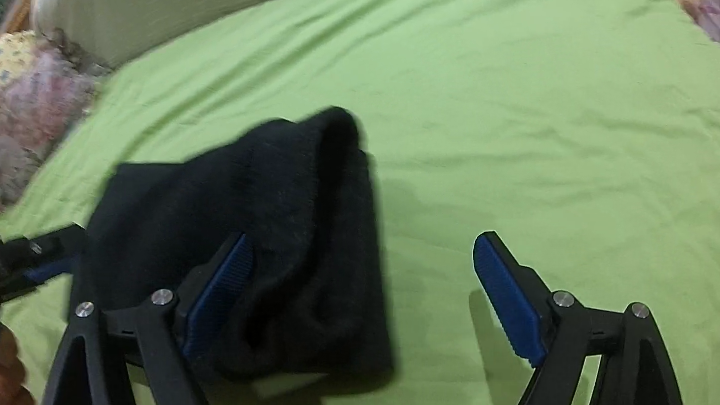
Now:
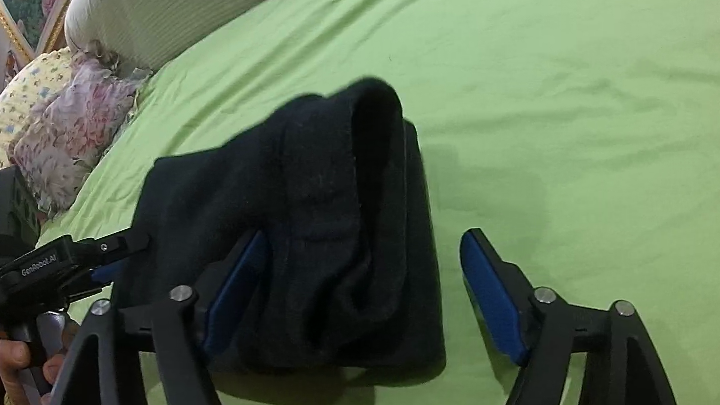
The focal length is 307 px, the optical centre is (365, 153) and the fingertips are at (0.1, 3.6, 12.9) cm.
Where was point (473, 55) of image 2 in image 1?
[431, 94]
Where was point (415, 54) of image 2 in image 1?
[375, 88]
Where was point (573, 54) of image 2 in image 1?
[527, 99]
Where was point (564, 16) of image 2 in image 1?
[520, 63]
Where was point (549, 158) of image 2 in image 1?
[496, 194]
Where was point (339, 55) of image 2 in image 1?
[301, 79]
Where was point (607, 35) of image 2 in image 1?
[561, 83]
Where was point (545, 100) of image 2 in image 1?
[495, 141]
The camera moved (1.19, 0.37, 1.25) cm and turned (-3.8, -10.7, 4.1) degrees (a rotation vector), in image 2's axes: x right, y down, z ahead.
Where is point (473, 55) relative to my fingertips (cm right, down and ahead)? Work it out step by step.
Same point in image 1: (431, 94)
Lens distortion: too large to triangulate
Estimated depth ≈ 19.6 cm
Right of the camera ≈ 7.5 cm
Down from the camera ≈ -6.8 cm
From the fingertips = (right, down, depth) - fingertips = (7.5, -6.8, 19.6) - (0.1, 3.6, 12.9) = (7.4, -10.4, 6.7) cm
Between the fingers? no
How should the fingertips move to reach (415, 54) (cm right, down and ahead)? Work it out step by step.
Same point in image 1: (375, 88)
Lens distortion: too large to triangulate
Estimated depth ≈ 22.4 cm
Right of the camera ≈ 3.8 cm
Down from the camera ≈ -7.5 cm
From the fingertips = (right, down, depth) - fingertips = (3.8, -7.5, 22.4) - (0.1, 3.6, 12.9) = (3.7, -11.1, 9.5) cm
Between the fingers? no
